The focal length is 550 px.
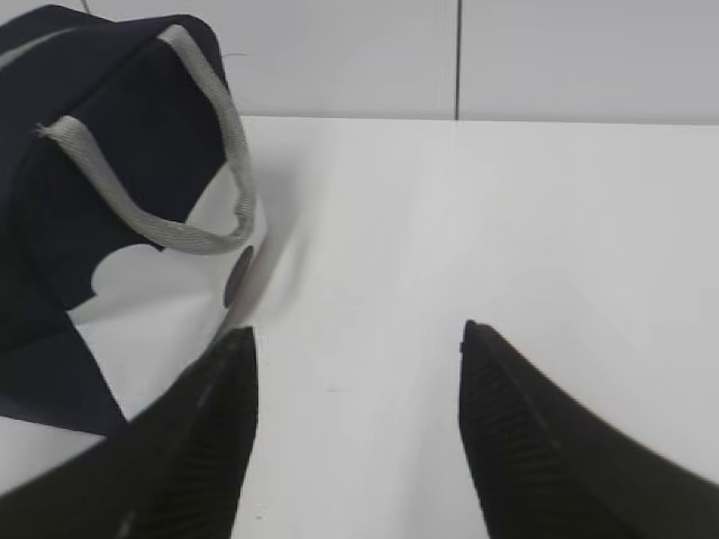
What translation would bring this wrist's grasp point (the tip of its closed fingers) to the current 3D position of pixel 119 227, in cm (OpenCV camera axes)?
(-12.9, -3.7, 17.5)

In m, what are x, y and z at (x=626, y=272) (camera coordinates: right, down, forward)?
(0.195, 0.017, 0.409)

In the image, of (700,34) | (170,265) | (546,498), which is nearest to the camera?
(546,498)

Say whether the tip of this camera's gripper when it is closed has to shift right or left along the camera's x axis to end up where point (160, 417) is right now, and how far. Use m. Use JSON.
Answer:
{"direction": "left", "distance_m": 0.029}

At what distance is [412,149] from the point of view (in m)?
0.558

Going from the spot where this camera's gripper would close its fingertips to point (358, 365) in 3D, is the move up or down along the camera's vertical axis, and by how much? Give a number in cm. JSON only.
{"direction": "down", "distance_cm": 5.6}

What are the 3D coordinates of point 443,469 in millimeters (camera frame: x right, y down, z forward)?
(47, 129, 323)

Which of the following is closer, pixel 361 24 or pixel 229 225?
pixel 229 225

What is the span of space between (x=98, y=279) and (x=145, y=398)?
8.8 centimetres

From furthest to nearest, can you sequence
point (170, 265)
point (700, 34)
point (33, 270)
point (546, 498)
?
point (700, 34) > point (170, 265) > point (33, 270) > point (546, 498)

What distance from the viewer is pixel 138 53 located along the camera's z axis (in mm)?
319

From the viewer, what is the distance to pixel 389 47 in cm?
56.3

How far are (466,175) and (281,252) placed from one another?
7.37 inches

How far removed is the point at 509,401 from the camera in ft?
0.291

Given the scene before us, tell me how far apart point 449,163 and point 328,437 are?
0.964 feet

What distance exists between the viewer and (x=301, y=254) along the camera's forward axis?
469mm

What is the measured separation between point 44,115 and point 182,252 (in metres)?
0.096

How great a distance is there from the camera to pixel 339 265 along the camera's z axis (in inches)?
17.85

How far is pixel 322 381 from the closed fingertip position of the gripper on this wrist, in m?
0.265

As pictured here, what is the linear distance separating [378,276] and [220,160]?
15.1 centimetres

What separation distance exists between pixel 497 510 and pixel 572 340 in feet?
0.988

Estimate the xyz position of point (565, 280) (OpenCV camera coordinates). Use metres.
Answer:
(0.151, 0.023, 0.412)

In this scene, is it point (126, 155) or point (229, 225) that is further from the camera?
point (229, 225)

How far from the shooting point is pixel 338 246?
0.470 meters

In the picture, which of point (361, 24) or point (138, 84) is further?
point (361, 24)

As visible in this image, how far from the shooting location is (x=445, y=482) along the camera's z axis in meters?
0.318

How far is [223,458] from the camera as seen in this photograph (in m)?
0.095
